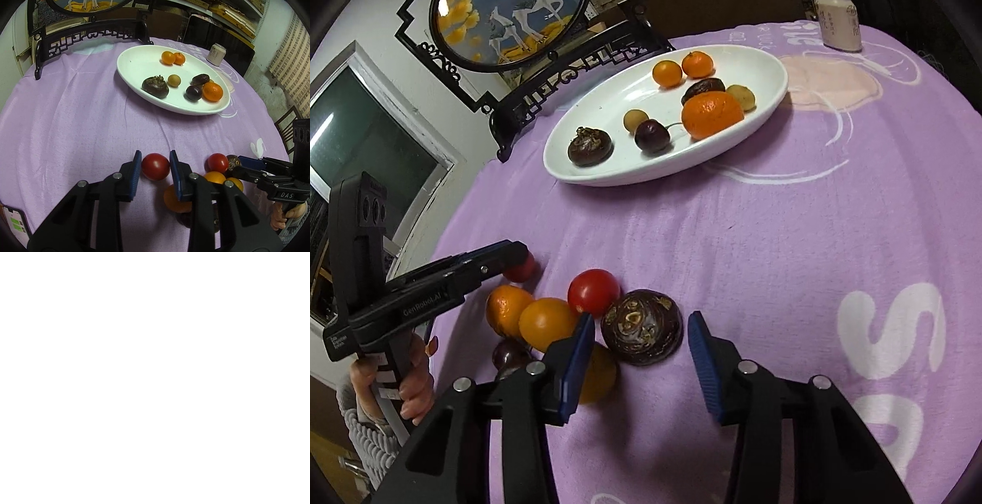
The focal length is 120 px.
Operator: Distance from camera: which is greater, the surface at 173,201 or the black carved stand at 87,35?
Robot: Probably the black carved stand at 87,35.
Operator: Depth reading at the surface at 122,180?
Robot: Depth: 76 millimetres.
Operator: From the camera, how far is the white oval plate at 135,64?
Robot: I'd say 251 millimetres.
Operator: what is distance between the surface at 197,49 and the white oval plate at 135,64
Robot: About 421 millimetres.
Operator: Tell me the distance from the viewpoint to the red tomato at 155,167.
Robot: Estimated at 112 millimetres.
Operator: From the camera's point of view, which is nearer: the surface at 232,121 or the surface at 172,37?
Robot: Closer: the surface at 232,121
